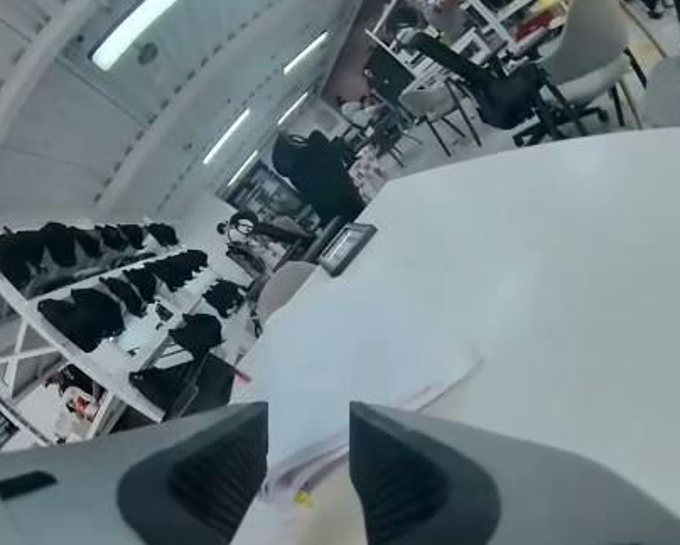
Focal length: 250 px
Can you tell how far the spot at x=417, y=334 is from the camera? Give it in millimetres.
204 mm
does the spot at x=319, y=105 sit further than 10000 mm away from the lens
no
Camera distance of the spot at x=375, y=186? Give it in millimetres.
2560 mm
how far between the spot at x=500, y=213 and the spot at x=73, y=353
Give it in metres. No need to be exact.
1.07 m
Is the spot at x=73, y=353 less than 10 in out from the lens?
no
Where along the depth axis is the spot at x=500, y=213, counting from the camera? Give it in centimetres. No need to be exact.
22 cm
